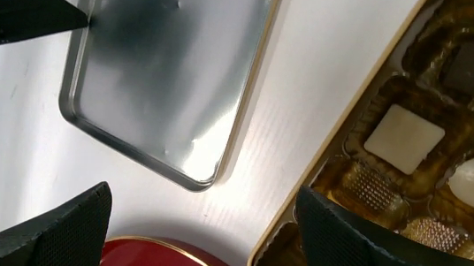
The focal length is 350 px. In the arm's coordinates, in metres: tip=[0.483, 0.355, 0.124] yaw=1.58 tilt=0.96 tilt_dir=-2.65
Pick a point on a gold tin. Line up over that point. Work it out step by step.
Gold tin: pixel (429, 83)
Going straight down, the gripper lands at: (286, 168)
Offset right in the picture: about 0.080 m
Offset up in the picture: about 0.047 m
Picture right, in the arm's axes = (cos(yaw), sin(yaw)) = (cos(1.58), sin(1.58)) = (-0.009, 1.000)
Picture up, in the arm's axes = (-sin(yaw), cos(yaw)) = (-1.000, -0.009)
Move = offset right * picture right + offset up * picture up = 0.080 * (-0.009, 1.000) + 0.047 * (-1.000, -0.009) = (-0.048, 0.080) m
New position = tip + move = (0.483, 0.355) + (-0.048, 0.080) = (0.435, 0.435) m
Distance to move = sqrt((-0.048)^2 + 0.080^2) = 0.093 m
Lined up to begin with (within 0.02 m)? 0.093 >= 0.02, so no
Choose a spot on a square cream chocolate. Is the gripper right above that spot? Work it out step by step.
Square cream chocolate: pixel (403, 140)
Going straight down, the gripper lands at: (286, 168)
Offset right in the picture: about 0.070 m
Offset up in the picture: about 0.022 m
Picture right, in the arm's axes = (cos(yaw), sin(yaw)) = (cos(1.58), sin(1.58)) = (-0.009, 1.000)
Picture up, in the arm's axes = (-sin(yaw), cos(yaw)) = (-1.000, -0.009)
Move = offset right * picture right + offset up * picture up = 0.070 * (-0.009, 1.000) + 0.022 * (-1.000, -0.009) = (-0.023, 0.070) m
New position = tip + move = (0.483, 0.355) + (-0.023, 0.070) = (0.460, 0.425) m
Distance to move = sqrt((-0.023)^2 + 0.070^2) = 0.074 m
Lined up (within 0.02 m)? 0.074 >= 0.02, so no
